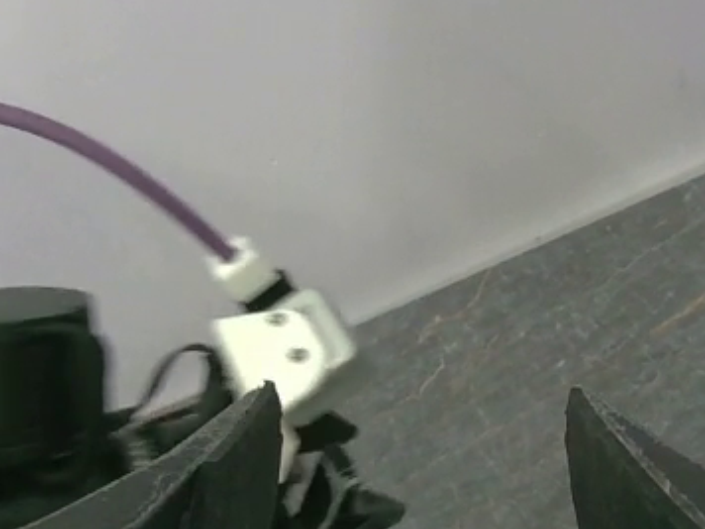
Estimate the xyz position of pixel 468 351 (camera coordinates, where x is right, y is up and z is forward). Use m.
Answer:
(0.109, -0.082, 0.719)

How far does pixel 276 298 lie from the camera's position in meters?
0.318

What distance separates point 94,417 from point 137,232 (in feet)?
1.746

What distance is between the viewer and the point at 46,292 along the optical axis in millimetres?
305

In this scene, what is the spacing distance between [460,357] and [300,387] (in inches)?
17.46

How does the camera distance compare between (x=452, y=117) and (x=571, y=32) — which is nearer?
(x=571, y=32)

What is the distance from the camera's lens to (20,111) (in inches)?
28.63

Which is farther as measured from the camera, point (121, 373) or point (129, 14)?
point (121, 373)

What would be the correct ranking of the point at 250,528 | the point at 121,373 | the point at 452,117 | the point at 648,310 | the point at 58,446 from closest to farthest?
the point at 250,528
the point at 58,446
the point at 648,310
the point at 452,117
the point at 121,373

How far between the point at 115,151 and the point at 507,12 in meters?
0.381

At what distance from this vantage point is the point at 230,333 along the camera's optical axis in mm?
310

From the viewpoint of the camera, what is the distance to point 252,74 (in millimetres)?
701

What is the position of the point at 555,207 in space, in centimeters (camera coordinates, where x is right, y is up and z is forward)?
(20.7, 5.8, 77.5)

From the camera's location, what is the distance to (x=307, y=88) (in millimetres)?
709

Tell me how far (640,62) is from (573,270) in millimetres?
197

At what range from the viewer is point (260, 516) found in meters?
0.131

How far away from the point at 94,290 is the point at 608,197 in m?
0.550

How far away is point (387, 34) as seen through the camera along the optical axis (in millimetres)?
674

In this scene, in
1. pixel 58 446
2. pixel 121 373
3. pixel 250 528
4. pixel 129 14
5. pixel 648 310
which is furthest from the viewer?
pixel 121 373

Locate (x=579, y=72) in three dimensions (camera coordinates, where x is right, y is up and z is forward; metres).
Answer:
(0.205, 0.173, 0.689)

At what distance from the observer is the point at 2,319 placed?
0.907ft

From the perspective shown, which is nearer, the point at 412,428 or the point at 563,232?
the point at 412,428

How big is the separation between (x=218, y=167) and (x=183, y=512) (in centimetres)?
68.8
